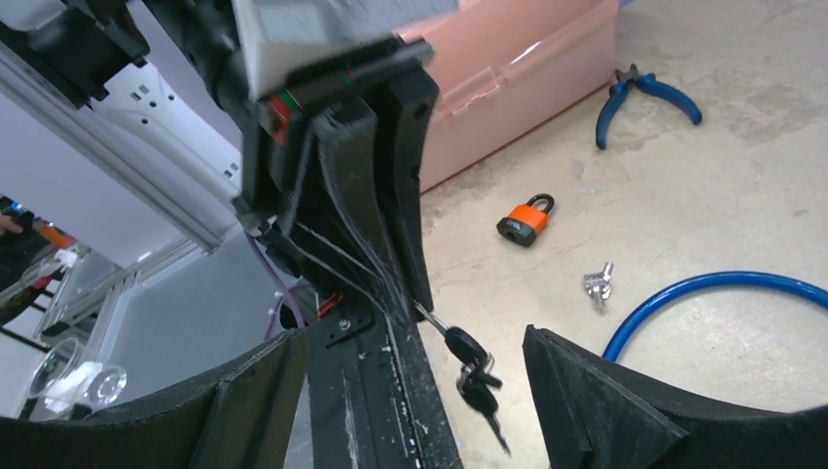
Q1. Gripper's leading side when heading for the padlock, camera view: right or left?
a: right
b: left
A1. a

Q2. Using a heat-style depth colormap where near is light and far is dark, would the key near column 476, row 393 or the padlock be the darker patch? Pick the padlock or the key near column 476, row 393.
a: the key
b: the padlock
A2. b

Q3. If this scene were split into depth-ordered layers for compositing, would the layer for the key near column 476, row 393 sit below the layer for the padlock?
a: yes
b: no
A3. b

